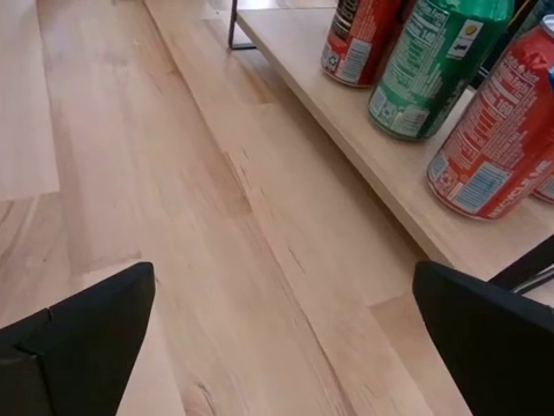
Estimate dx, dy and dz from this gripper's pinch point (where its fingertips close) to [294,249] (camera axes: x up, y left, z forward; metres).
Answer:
(-0.012, -0.009, 0.178)

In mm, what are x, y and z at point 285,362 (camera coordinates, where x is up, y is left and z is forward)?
(-95, -5, 229)

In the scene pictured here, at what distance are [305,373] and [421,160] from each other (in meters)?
0.19

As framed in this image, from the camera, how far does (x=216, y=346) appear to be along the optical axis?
0.23 m

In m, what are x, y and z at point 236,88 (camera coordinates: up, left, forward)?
(0.134, 0.047, 0.418)

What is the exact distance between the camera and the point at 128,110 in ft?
1.17

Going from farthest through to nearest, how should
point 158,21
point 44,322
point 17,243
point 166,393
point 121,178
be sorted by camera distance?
point 158,21 → point 121,178 → point 17,243 → point 166,393 → point 44,322

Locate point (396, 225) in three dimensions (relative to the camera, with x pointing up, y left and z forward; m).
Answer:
(-0.015, -0.102, 0.326)

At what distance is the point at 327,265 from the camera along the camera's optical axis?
28.4 cm

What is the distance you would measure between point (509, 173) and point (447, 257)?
6.4 centimetres

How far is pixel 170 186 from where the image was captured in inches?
11.94

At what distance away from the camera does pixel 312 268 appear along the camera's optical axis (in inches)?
10.99

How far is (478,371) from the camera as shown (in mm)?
83

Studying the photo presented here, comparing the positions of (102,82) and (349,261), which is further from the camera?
(102,82)

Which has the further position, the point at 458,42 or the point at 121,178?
the point at 121,178

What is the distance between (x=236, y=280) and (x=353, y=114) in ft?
0.61

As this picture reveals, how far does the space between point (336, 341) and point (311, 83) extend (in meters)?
0.24

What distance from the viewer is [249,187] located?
12.63 inches

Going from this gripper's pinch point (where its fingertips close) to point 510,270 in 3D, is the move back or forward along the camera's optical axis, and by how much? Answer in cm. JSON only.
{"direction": "forward", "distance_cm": 9.6}

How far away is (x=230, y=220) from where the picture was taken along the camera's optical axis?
11.52 inches

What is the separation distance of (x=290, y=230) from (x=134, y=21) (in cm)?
37.2

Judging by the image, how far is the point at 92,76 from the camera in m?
0.38

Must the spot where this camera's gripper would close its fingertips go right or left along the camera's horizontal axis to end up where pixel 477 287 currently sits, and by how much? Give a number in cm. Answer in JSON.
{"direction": "right", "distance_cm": 4.2}

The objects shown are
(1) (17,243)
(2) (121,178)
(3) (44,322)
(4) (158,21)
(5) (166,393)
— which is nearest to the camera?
(3) (44,322)

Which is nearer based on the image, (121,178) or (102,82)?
(121,178)

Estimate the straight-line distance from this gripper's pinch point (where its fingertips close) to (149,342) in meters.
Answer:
0.15

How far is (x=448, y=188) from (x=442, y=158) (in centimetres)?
2.2
